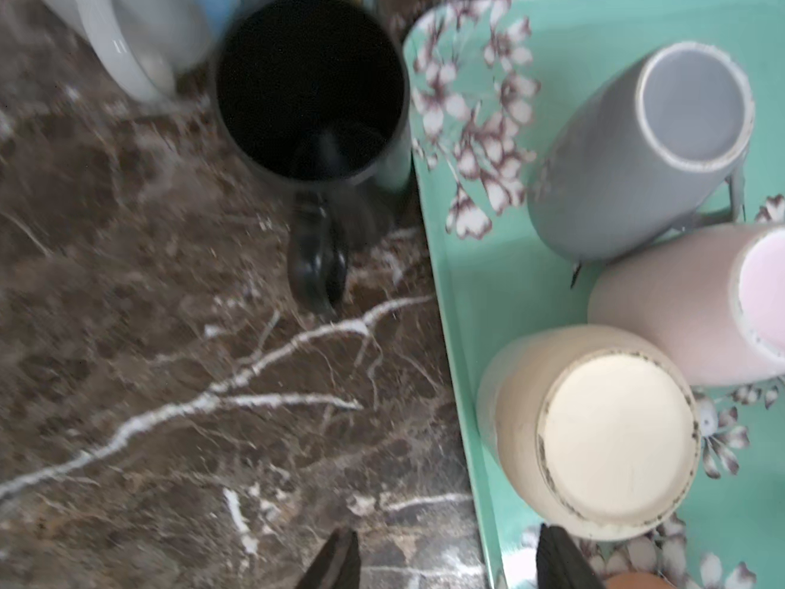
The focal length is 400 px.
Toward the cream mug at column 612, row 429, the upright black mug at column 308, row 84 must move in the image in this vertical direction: down.
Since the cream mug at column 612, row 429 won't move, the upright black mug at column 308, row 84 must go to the right in the image to meet it.
